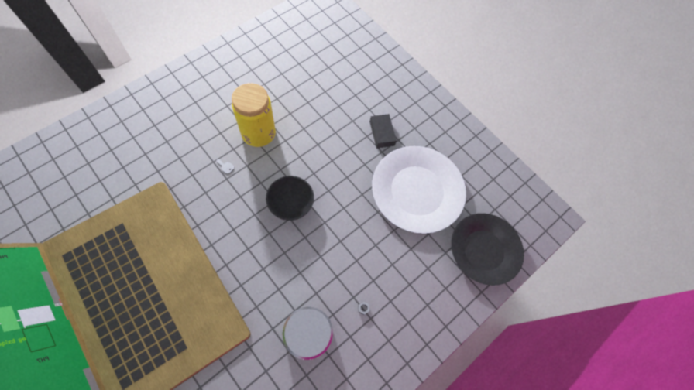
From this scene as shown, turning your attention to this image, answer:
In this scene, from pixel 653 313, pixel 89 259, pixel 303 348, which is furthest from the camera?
pixel 653 313

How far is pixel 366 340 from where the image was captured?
714mm

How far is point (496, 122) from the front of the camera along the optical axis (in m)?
1.778

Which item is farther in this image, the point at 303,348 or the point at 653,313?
the point at 653,313

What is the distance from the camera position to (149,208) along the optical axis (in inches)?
30.11

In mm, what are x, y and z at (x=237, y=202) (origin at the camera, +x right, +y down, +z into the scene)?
(-215, 14, 795)

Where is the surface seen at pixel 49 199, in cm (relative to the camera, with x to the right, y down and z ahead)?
(-56.5, 0.8, 77.0)

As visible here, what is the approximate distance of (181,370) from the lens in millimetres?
664

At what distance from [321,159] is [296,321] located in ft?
1.083

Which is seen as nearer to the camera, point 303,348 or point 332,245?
point 303,348

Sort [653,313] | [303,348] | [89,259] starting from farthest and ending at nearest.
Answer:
[653,313] > [89,259] > [303,348]

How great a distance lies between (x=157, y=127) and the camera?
84.5 cm

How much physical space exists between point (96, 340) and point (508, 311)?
1.289 m

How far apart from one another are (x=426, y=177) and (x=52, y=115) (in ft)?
5.229

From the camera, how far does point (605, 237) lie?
1.606 metres

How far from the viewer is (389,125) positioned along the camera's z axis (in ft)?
2.828

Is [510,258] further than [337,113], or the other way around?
[337,113]

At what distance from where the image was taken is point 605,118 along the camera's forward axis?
183.0cm

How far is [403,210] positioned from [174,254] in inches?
17.26

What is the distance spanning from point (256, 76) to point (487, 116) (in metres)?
1.203

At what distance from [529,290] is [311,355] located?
3.658 ft

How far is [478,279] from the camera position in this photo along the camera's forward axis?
751mm

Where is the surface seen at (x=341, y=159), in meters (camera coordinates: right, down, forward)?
(-0.012, -0.075, 0.848)
